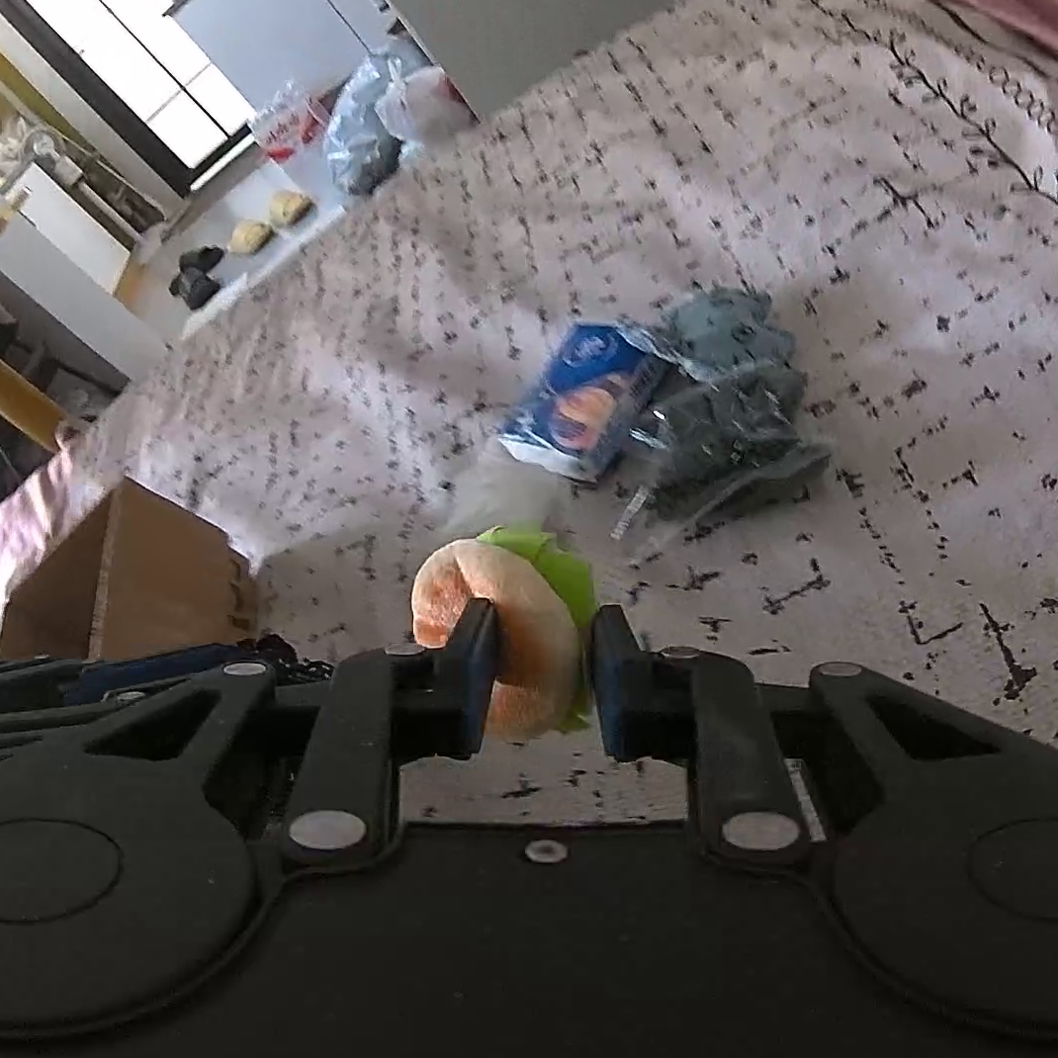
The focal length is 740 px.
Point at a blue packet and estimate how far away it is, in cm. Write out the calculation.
Location: (593, 389)
Endpoints: (541, 465), (629, 342)
Apparent size = sqrt((629 - 541)^2 + (465 - 342)^2) = 151 px
True size ≈ 6.6 cm
Distance from the camera = focal length * true size / apparent size = 740 * 6.6 / 151 = 32.3 cm
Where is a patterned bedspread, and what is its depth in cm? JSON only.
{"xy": [1049, 321], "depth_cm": 22.4}
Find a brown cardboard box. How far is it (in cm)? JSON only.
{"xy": [142, 580], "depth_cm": 30.7}
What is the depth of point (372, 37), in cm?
231.2
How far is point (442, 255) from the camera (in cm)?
49.9
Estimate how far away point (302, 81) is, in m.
2.372
